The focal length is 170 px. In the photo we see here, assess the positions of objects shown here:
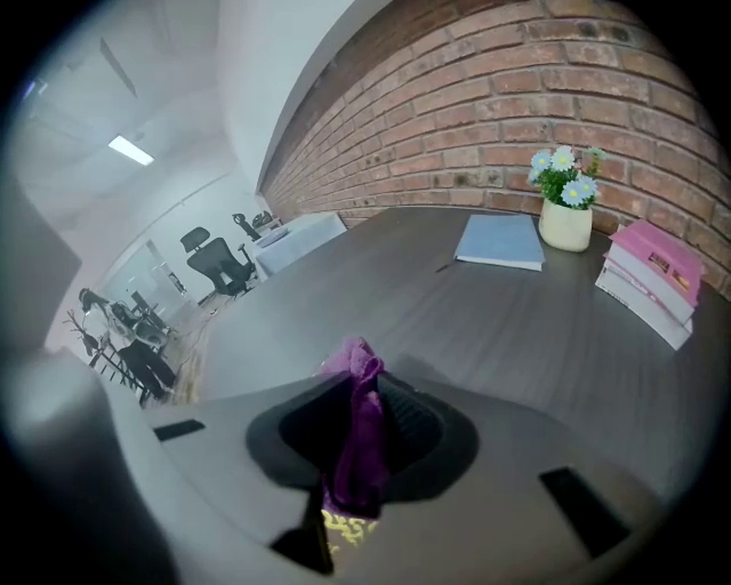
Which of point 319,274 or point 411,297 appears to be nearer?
point 411,297

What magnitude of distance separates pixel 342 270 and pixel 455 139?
0.48 metres

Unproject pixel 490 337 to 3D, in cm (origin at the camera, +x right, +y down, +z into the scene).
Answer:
(14.4, 5.5, 16.5)

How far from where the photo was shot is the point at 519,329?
0.15 meters

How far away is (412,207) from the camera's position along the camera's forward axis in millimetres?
620

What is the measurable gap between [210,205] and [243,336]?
408.3 centimetres

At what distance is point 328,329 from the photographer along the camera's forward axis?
262 mm

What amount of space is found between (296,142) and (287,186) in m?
0.77

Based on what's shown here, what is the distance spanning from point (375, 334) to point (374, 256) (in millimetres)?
223

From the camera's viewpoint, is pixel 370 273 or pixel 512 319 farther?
pixel 370 273

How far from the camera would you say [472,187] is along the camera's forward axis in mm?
410

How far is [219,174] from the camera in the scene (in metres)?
2.50

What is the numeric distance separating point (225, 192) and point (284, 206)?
202.9 centimetres

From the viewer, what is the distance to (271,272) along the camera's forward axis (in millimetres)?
982

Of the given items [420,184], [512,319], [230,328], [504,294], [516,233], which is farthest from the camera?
[420,184]

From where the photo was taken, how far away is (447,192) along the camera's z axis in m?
0.48

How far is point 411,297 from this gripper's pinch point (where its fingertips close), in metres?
0.18

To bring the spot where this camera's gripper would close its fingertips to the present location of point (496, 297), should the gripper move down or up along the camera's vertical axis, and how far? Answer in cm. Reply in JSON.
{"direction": "up", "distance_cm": 4.1}

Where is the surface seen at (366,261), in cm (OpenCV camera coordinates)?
(0.7, -6.5, 39.6)

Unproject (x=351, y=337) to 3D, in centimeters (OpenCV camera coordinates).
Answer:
(-1.7, 6.8, 23.5)

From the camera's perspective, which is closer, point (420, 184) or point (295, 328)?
point (295, 328)

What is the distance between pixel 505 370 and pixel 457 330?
0.228 ft

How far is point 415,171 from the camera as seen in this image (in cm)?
52.3

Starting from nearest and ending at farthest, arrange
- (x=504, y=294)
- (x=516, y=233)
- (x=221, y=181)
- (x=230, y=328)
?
1. (x=504, y=294)
2. (x=516, y=233)
3. (x=230, y=328)
4. (x=221, y=181)

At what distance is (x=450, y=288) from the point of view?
0.798ft

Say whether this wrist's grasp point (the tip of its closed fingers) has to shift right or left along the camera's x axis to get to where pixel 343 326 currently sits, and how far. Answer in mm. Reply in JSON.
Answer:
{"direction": "left", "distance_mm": 23}

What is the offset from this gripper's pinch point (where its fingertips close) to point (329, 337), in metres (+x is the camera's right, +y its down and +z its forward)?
(-0.043, 0.019, 0.142)
